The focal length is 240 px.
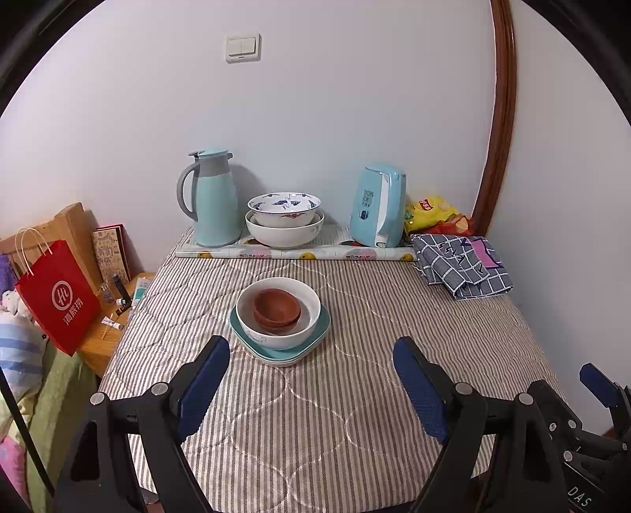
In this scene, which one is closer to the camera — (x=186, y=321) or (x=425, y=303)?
(x=186, y=321)

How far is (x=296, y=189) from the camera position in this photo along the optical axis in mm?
665

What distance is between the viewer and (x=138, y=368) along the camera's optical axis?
0.30m

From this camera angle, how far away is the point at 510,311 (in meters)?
0.45

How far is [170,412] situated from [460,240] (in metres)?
0.66

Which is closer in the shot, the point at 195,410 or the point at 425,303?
the point at 195,410

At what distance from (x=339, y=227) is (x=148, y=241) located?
656 mm

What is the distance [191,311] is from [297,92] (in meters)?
0.58

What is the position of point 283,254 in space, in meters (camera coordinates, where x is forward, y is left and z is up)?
(0.554, 0.064, 0.046)

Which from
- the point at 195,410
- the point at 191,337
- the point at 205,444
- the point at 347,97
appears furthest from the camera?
the point at 347,97

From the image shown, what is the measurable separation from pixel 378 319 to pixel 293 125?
52.4 centimetres

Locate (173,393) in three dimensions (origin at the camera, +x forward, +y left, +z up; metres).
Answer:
(0.069, 0.049, -0.042)

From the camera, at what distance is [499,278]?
0.50 meters

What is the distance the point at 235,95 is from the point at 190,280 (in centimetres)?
49.1

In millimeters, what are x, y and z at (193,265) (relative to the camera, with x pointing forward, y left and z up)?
(529, 280, 21)

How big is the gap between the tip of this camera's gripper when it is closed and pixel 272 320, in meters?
0.21

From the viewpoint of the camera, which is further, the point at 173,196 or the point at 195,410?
the point at 173,196

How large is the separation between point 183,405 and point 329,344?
0.33 m

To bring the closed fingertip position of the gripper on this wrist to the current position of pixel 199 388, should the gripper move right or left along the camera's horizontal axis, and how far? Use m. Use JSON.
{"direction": "left", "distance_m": 0.042}

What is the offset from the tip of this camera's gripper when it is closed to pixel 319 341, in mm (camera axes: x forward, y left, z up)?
(222, -12, -65)

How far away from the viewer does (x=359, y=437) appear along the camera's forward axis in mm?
261

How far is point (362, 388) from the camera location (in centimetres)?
32.1

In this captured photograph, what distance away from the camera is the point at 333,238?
25.86 inches

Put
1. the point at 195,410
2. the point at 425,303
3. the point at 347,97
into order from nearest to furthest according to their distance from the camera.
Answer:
the point at 195,410 < the point at 425,303 < the point at 347,97

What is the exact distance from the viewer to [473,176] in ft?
2.13

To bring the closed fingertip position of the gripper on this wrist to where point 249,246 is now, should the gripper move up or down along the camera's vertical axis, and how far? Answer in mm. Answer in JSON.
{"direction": "up", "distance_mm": 105}

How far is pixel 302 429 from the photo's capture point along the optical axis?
0.27 meters
